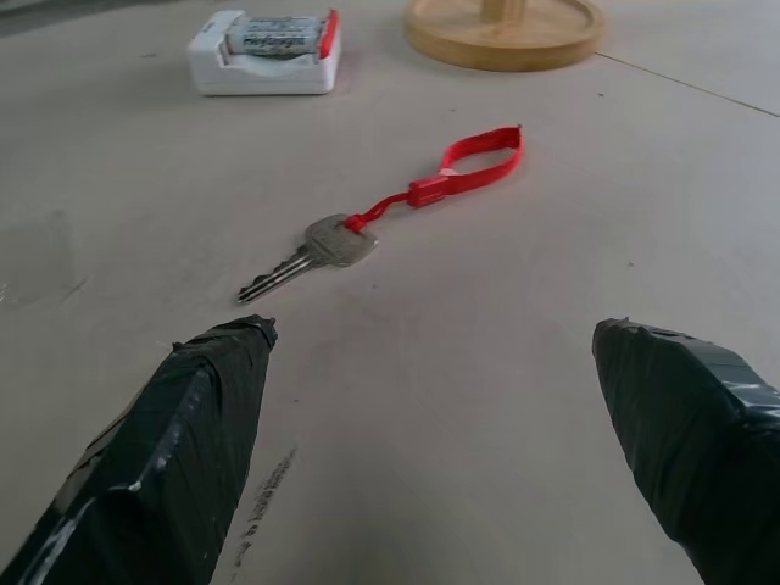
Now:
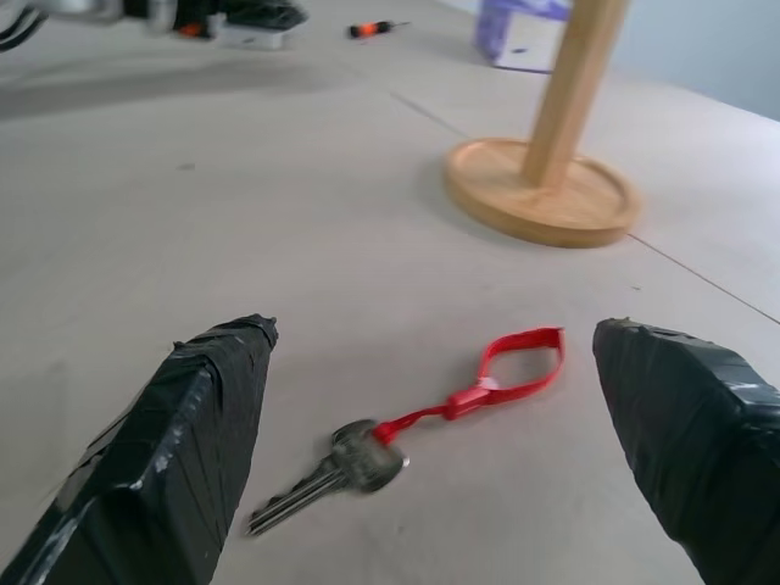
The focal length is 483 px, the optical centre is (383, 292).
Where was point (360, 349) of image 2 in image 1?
[329, 168]
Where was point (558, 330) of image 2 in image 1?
[518, 129]
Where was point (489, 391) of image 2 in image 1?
[449, 177]
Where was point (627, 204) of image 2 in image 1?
[590, 21]
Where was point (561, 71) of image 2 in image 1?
out of view
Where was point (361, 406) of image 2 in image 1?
[333, 208]
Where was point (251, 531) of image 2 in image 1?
[241, 301]
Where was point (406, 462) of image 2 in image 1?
[377, 242]
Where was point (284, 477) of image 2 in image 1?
[268, 264]
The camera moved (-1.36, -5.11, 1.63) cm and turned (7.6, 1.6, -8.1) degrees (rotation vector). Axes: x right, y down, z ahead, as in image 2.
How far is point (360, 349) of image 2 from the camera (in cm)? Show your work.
In image 1: (329, 168)
Lens distortion: small
Corrected for the turn = (329, 168) rotated by (-7.6, -1.6, 8.1) degrees = (330, 227)
Shift in y = 227 − 349 = -122 px
Pixels from centre = 227 − 292 = -65 px
Depth = (focal length × move down − pixels from centre × move ahead) ÷ shift = (483 × (-5.11) − (-65) × 1.63) ÷ (-122) = (-2468.13 − (-105.95)) ÷ (-122) = -2362.18 ÷ (-122) = 19.4 cm
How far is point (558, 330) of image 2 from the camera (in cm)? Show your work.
In image 1: (518, 129)
Lens distortion: small
Corrected for the turn = (518, 129) rotated by (-7.6, -1.6, 8.1) degrees = (516, 217)
Shift in y = 217 − 330 = -113 px
Pixels from centre = 217 − 292 = -75 px
Depth = (focal length × move down − pixels from centre × move ahead) ÷ shift = (483 × (-5.11) − (-75) × 1.63) ÷ (-113) = (-2468.13 − (-122.25)) ÷ (-113) = -2345.88 ÷ (-113) = 20.8 cm
